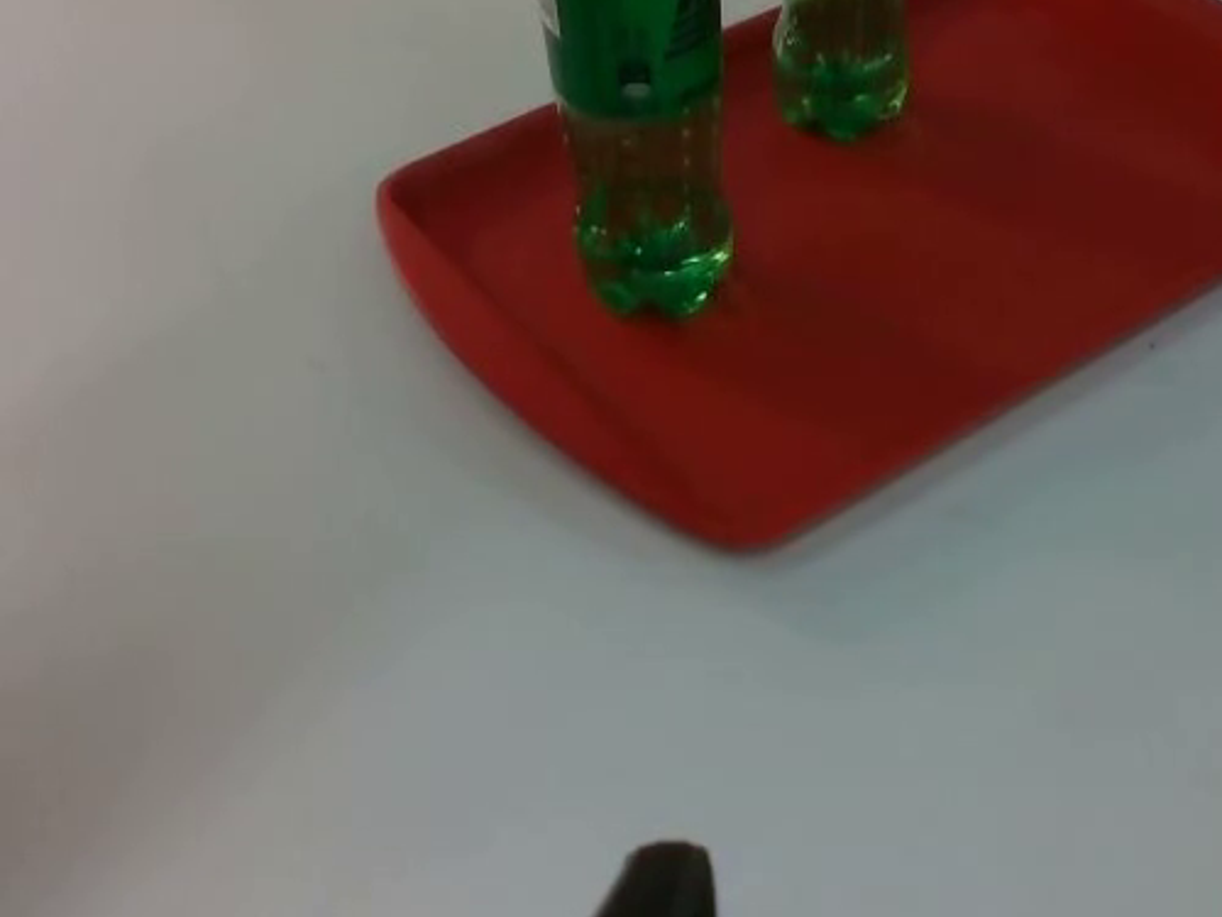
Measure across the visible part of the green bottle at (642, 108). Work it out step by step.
True size ≈ 5.5 cm
Opposite edges: (563, 113), (720, 105)
Apparent size = √((720 − 563)² + (113 − 105)²) = 157 px
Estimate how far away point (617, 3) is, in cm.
47.7
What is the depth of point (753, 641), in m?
0.485
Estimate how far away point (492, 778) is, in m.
0.454
